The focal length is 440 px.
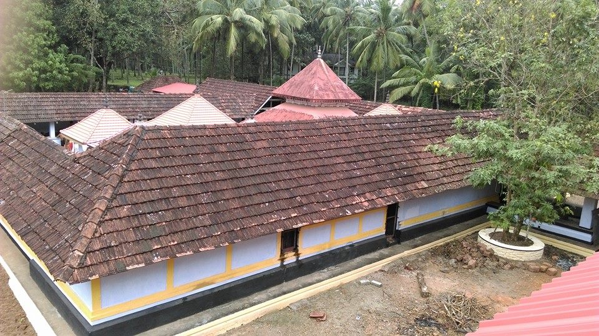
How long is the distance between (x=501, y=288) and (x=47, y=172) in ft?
32.9

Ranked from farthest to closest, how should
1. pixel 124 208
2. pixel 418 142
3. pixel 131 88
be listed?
pixel 131 88
pixel 418 142
pixel 124 208

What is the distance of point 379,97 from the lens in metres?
40.6

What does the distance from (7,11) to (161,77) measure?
40.1 ft

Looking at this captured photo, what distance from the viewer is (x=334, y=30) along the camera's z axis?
38.8 m

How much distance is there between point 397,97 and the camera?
30.2 meters

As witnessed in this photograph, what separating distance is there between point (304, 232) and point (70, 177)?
4.76 m

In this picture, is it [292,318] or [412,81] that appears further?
[412,81]

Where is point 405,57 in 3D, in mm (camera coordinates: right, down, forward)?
(7606, -7965, 31391)

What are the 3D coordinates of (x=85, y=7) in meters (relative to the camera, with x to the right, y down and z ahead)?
(-13.09, -9.81, 26.66)

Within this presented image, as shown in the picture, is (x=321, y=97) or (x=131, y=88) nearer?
(x=321, y=97)

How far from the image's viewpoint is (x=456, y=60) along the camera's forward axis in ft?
94.1

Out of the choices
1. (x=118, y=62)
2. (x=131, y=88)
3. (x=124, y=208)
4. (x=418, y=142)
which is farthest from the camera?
(x=118, y=62)

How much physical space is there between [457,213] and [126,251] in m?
9.98

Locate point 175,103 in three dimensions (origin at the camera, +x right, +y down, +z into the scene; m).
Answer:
(-6.25, -3.23, 22.03)

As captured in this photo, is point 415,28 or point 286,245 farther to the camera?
point 415,28

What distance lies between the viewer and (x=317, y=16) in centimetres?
4447

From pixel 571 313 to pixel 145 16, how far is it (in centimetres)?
3173

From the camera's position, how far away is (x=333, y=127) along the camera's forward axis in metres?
11.6

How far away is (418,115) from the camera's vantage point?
1359 centimetres

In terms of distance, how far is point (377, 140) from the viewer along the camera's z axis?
1185cm

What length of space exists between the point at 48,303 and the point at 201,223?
339 cm

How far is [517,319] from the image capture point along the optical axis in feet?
13.0
